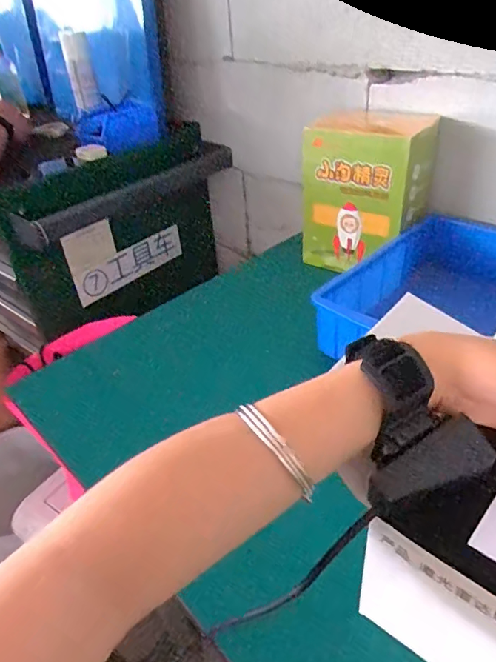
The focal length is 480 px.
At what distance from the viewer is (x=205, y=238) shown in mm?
1137

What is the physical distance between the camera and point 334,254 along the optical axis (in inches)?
29.44

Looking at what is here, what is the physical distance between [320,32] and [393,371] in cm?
64.6

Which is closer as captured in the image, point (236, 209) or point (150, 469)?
point (150, 469)

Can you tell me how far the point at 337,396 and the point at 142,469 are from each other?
11.4cm

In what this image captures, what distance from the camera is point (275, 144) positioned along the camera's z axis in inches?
36.06

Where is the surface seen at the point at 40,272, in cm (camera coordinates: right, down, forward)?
(-37.2, -10.4, 86.4)

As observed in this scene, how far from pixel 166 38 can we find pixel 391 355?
0.896 metres

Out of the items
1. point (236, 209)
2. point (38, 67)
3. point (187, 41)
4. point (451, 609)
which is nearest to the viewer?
point (451, 609)

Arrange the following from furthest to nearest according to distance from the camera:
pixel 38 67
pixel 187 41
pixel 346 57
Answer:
pixel 38 67 > pixel 187 41 > pixel 346 57

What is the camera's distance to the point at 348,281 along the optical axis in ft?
1.952

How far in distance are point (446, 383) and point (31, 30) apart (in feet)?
4.141

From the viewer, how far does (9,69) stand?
118.2cm

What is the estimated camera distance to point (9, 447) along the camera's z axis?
1.115 m

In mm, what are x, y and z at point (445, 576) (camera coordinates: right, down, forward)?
(107, 133, 261)

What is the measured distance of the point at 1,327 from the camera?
1478 mm

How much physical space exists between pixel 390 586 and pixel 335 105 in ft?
2.273

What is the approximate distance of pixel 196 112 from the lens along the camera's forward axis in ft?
3.283

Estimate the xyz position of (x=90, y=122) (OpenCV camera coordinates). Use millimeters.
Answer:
(-299, -397, 918)

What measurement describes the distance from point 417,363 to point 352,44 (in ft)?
2.002

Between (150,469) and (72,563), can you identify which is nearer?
(72,563)

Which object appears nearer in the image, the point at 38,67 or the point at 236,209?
the point at 236,209

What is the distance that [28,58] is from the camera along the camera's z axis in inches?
47.57
